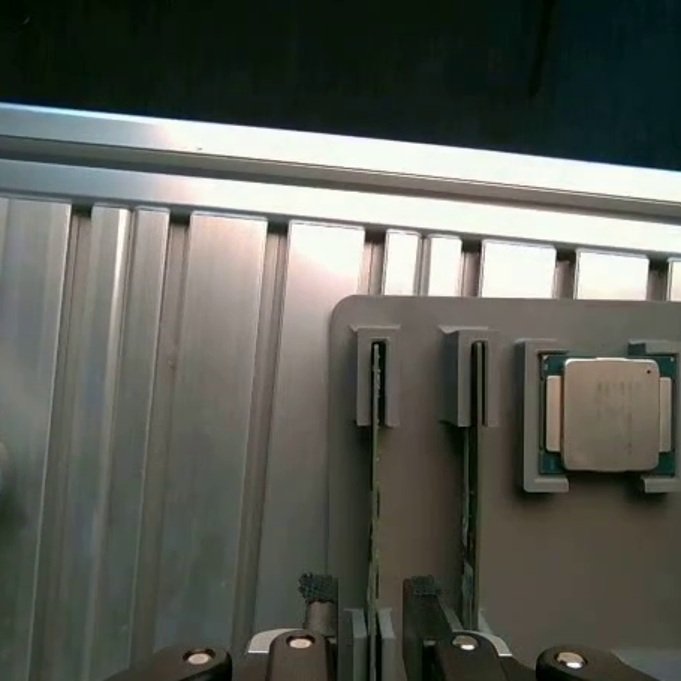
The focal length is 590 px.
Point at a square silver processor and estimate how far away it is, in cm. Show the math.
Pixel: (611, 395)
Opposite edges: (611, 358), (611, 472)
Apparent size = 472 - 358 = 114 px
Actual size ≈ 4.3 cm
Distance from the camera = focal length * actual size / apparent size = 590 * 4.3 / 114 = 22.3 cm
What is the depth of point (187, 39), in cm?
109.4
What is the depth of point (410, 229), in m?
0.244
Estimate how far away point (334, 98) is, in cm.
110.4
